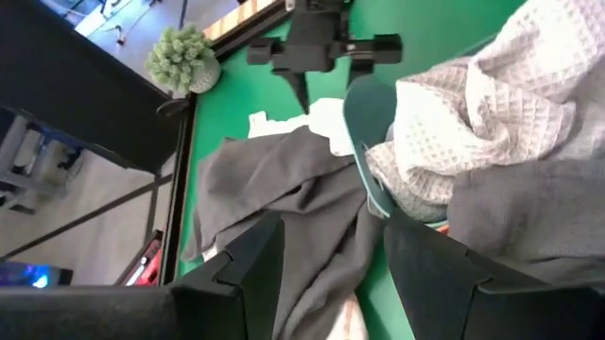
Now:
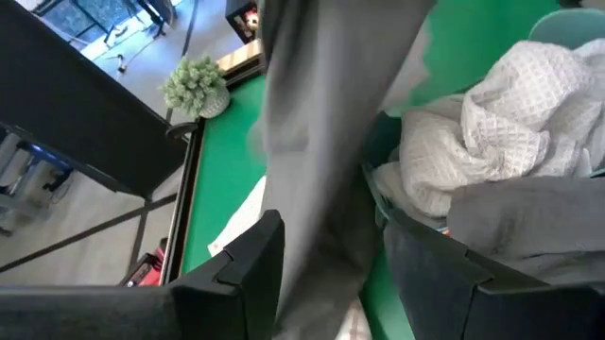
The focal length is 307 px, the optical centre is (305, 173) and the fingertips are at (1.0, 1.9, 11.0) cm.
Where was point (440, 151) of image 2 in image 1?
[440, 130]
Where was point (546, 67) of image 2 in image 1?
[577, 19]
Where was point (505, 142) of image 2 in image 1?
[519, 118]
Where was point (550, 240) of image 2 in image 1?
[570, 238]
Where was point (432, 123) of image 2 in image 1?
[431, 95]
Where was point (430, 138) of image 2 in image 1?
[428, 114]
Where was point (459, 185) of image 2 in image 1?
[463, 170]
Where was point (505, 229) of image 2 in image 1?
[515, 224]
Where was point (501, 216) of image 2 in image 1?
[511, 209]
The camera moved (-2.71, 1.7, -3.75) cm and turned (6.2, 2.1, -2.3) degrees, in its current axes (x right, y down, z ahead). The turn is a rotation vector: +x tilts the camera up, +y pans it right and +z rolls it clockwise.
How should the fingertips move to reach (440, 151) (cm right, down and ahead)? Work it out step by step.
Same point in image 1: (440, 130)
Lens distortion: small
Without the rotation = (440, 130) rotated by (-6.2, -2.1, 2.3) degrees = (427, 169)
Shift in y = 169 - 151 = 18 px
Pixels from centre = 169 - 173 = -4 px
Depth = (focal length · move down - pixels from centre · move ahead) / shift = (307 · 1.7 - (-4) · (-3.75)) / 18 = (521.9 - 15) / 18 = 506.9 / 18 = 28.2 cm
Right of the camera ≈ 12.6 cm
Down from the camera ≈ -2.0 cm
From the fingertips = (right, down, depth) - fingertips = (12.6, -2.0, 28.2) - (1.0, 1.9, 11.0) = (11.6, -3.9, 17.2) cm
Between the fingers? no
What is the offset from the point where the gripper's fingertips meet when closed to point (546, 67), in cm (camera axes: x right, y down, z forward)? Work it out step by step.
Same point in image 1: (577, 19)
Lens distortion: small
Without the rotation = (577, 19) rotated by (-6.2, -2.1, 2.3) degrees = (551, 72)
Shift in x = 551 - 546 = 5 px, too small to triangulate
Depth by eye ≈ 25.6 cm
Right of the camera ≈ 20.5 cm
Down from the camera ≈ -8.9 cm
From the fingertips = (right, down, depth) - fingertips = (20.5, -8.9, 25.6) - (1.0, 1.9, 11.0) = (19.5, -10.8, 14.6) cm
Between the fingers? no
